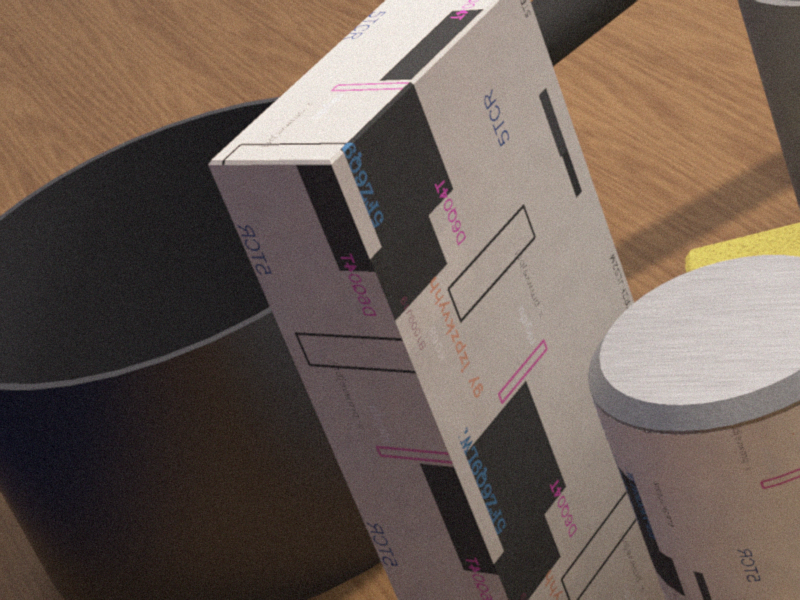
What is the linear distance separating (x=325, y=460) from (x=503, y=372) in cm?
12.9

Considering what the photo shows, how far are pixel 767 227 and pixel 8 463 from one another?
0.902 ft

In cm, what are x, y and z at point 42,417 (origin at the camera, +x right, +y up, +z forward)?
(-10.5, -3.4, 66.3)

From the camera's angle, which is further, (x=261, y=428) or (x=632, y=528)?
(x=261, y=428)

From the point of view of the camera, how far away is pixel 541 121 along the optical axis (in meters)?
0.57

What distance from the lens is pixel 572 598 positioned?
0.58 meters

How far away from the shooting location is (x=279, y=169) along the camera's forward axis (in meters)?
0.51

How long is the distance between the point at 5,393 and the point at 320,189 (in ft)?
0.62

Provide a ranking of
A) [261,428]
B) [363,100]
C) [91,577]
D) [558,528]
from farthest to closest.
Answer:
[91,577]
[261,428]
[558,528]
[363,100]

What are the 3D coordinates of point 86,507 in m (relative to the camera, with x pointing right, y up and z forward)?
(-0.094, -0.062, 0.681)

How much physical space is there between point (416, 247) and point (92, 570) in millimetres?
221

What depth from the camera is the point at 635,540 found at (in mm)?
607

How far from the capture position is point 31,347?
0.78 meters

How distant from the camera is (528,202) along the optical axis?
0.56 m

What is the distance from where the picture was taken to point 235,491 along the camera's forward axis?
0.67 meters

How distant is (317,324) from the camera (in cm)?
53.9

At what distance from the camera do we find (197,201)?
0.81 meters

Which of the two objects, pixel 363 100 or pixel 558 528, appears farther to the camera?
pixel 558 528

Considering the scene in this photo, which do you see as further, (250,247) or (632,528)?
(632,528)

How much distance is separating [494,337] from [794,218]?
0.26m

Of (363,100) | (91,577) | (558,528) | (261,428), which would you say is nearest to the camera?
(363,100)

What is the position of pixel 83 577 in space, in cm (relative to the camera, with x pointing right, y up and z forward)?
(-9.9, -8.7, 70.7)

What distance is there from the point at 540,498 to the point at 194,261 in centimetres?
27.4
